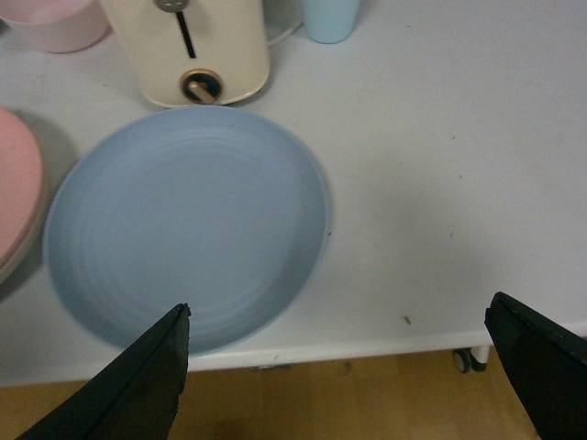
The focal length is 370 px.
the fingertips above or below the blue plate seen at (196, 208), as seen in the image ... below
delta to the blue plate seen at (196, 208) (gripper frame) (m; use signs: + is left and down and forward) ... [0.094, 0.078, 0.208]
